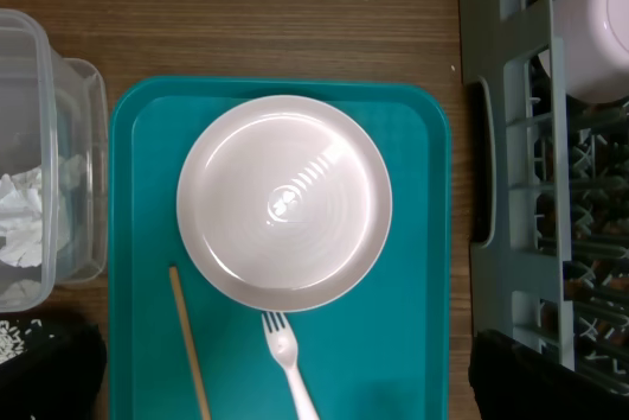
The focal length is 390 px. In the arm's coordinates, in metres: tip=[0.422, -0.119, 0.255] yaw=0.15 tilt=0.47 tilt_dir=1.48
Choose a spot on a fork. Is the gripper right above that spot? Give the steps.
Fork: pixel (281, 337)
Where the gripper would land: (253, 245)
Offset right in the image ≈ 0.026 m
Offset up in the image ≈ -0.084 m
Image right, in the arm's axes = (cos(yaw), sin(yaw)) = (cos(0.15), sin(0.15)) = (0.989, 0.149)
Image up, in the arm's axes = (-sin(yaw), cos(yaw)) = (-0.149, 0.989)
Move = offset right × image right + offset up × image up = 0.026 × (0.989, 0.149) + (-0.084) × (-0.149, 0.989) = (0.038, -0.079) m
Goal = tip + move = (0.422, -0.119) + (0.038, -0.079) = (0.460, -0.198) m
Distance to move = √(0.038² + (-0.079)²) = 0.088 m
Lined up (within 0.02 m)? 0.088 ≥ 0.02, so no
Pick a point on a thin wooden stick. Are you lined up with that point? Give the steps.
Thin wooden stick: pixel (173, 267)
Where the gripper would land: (253, 245)
Offset right in the image ≈ -0.070 m
Offset up in the image ≈ -0.020 m
Image right, in the arm's axes = (cos(yaw), sin(yaw)) = (cos(0.15), sin(0.15)) = (0.989, 0.149)
Image up, in the arm's axes = (-sin(yaw), cos(yaw)) = (-0.149, 0.989)
Move = offset right × image right + offset up × image up = -0.070 × (0.989, 0.149) + (-0.020) × (-0.149, 0.989) = (-0.066, -0.030) m
Goal = tip + move = (0.422, -0.119) + (-0.066, -0.030) = (0.356, -0.149) m
Distance to move = √((-0.066)² + (-0.030)²) = 0.072 m
Lined up (within 0.02 m)? 0.072 ≥ 0.02, so no
